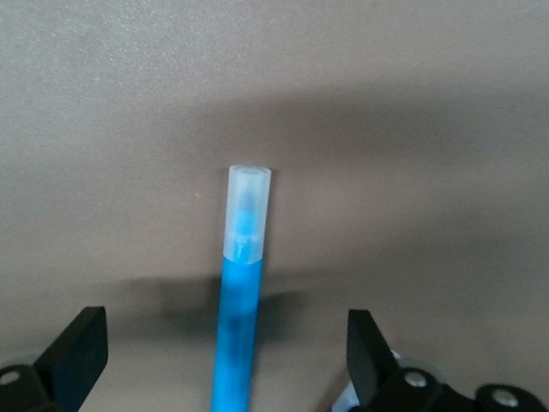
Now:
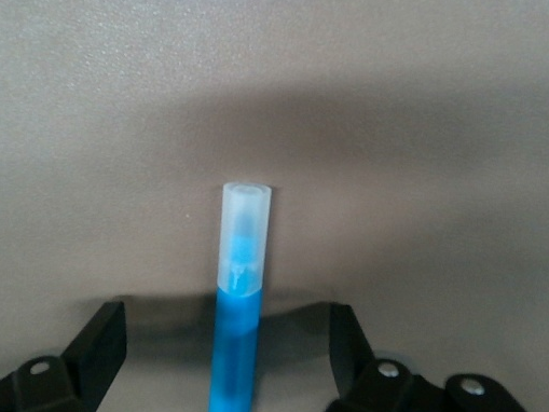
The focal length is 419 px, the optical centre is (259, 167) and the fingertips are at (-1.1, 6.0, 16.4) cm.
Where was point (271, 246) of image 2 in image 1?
[271, 222]
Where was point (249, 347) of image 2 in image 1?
[250, 325]
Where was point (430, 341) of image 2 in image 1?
[419, 316]
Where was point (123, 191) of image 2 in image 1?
[140, 173]
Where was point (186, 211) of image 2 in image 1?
[195, 191]
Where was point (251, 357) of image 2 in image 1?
[252, 335]
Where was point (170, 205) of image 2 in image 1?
[182, 185]
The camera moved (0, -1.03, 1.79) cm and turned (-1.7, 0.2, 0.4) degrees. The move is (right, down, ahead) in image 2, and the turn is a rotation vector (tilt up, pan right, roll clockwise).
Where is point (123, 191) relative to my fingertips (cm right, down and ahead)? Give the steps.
Same point in image 1: (140, 173)
Lens distortion: small
Without the rotation = (140, 173) rotated by (1.7, -0.2, -0.4) degrees = (138, 161)
Shift in y = 161 - 191 = -30 px
Pixels from centre = 161 - 167 = -6 px
Depth = (focal length * move down - pixels from centre * move ahead) / shift = (419 * (-1.03) - (-6) * 1.79) / (-30) = (-431.57 - (-10.74)) / (-30) = -420.83 / (-30) = 14.0 cm
Right of the camera = (x - centre x) * depth / focal length = (123 - 259) * 14.0 / 419 = -4.5 cm
Down from the camera = (y - centre y) * depth / focal length = (191 - 167) * 14.0 / 419 = 0.8 cm
From the fingertips = (right, down, depth) - fingertips = (-4.5, 0.8, 14.0) - (-1.1, 6.0, 16.4) = (-3.4, -5.2, -2.4) cm
Would the fingertips close on that exact spot? no
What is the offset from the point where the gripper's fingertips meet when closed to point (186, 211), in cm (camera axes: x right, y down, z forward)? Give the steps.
Same point in image 1: (195, 191)
Lens distortion: small
Without the rotation = (195, 191) rotated by (1.7, -0.2, -0.4) degrees = (194, 179)
Shift in y = 179 - 211 = -32 px
Pixels from centre = 179 - 167 = 12 px
Depth = (focal length * move down - pixels from centre * move ahead) / shift = (419 * (-1.03) - 12 * 1.79) / (-32) = (-431.57 - 21.48) / (-32) = -453.05 / (-32) = 14.2 cm
Right of the camera = (x - centre x) * depth / focal length = (186 - 259) * 14.2 / 419 = -2.5 cm
Down from the camera = (y - centre y) * depth / focal length = (211 - 167) * 14.2 / 419 = 1.5 cm
From the fingertips = (right, down, depth) - fingertips = (-2.5, 1.5, 14.2) - (-1.1, 6.0, 16.4) = (-1.4, -4.5, -2.2) cm
Would the fingertips close on that exact spot? no
